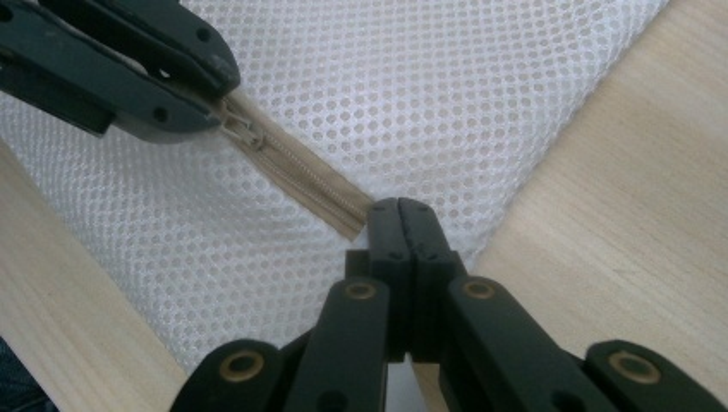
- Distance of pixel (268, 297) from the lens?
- Somewhere near 10.8 centimeters.
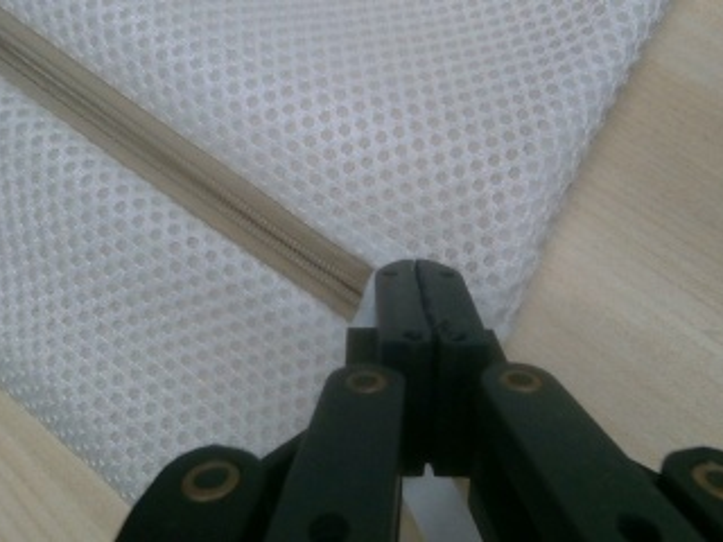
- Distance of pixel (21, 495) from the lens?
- Somewhere near 11.8 centimeters.
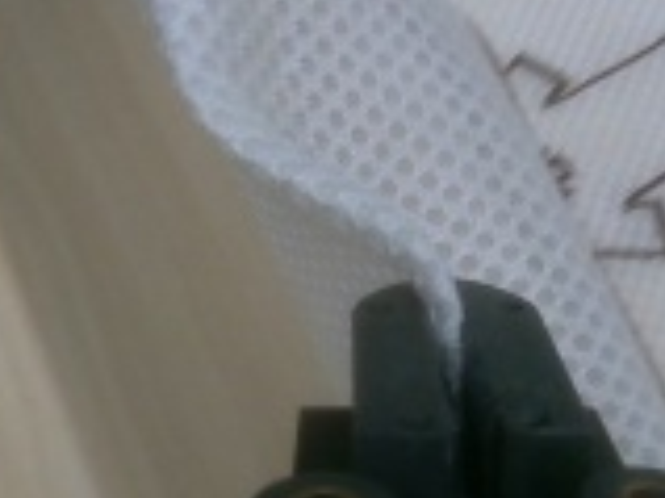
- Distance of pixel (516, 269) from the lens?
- Somewhere near 12.5 centimeters.
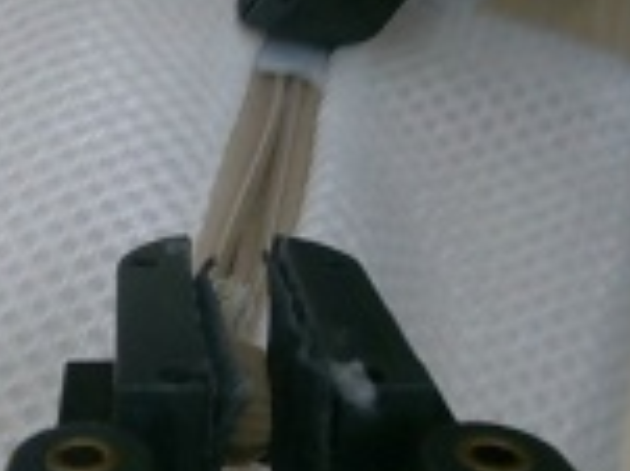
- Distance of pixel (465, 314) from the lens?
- Somewhere near 14.9 centimeters.
